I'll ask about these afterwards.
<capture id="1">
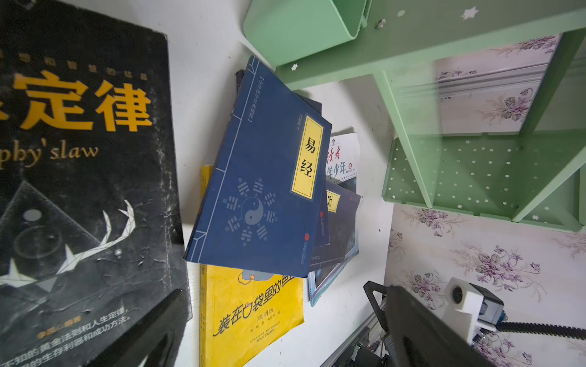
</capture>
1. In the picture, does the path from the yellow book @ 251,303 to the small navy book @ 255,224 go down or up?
Up
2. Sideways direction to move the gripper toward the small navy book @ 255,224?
Left
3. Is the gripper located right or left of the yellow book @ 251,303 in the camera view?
Right
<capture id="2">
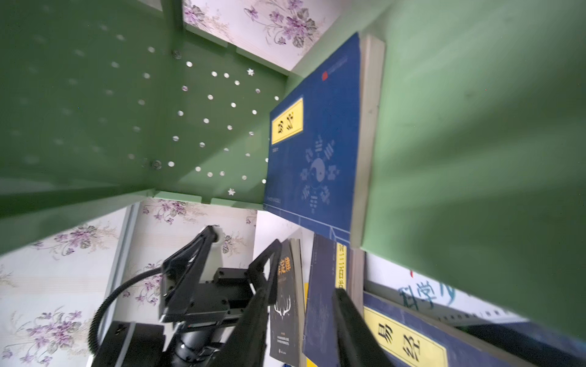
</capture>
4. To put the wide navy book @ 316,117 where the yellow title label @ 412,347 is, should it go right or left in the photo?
Right
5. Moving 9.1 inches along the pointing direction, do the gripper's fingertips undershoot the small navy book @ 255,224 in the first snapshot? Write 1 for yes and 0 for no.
0
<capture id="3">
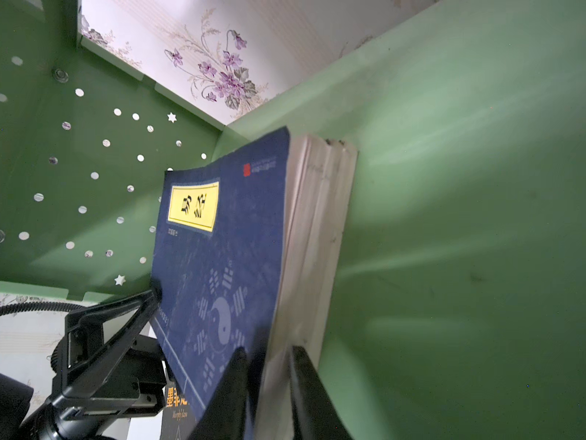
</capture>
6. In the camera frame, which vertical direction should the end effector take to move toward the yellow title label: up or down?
Up
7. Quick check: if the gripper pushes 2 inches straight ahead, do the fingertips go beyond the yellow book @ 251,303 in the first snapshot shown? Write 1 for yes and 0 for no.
0
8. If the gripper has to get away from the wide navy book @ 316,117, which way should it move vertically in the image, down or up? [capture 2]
Down
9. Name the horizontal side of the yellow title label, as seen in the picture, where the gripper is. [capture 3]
Right
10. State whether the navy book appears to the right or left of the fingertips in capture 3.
Left
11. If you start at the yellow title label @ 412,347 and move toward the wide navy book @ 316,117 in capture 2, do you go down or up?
Up
